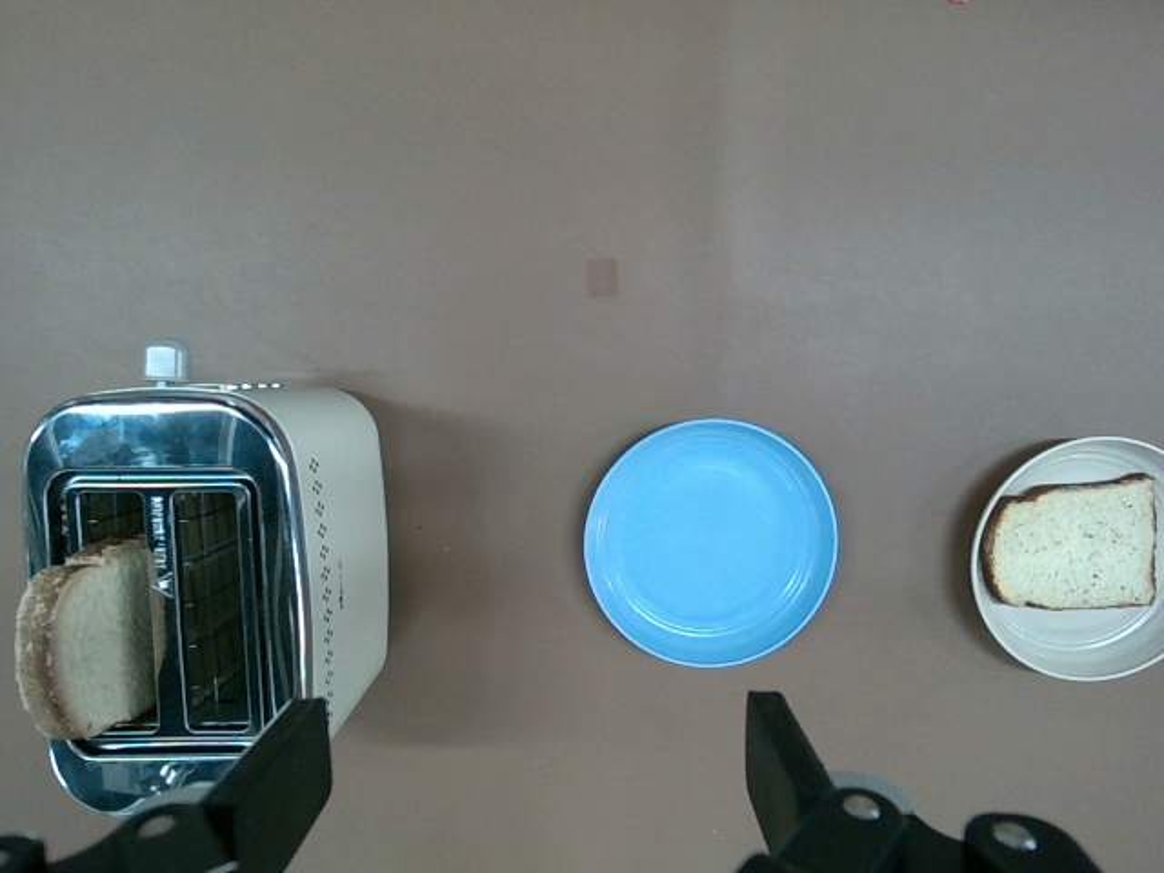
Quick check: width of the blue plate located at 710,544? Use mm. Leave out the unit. 199
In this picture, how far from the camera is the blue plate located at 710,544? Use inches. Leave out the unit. 22.2
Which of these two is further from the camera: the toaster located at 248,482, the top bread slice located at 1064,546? top bread slice
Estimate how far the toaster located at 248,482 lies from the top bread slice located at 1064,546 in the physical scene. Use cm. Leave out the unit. 59.4
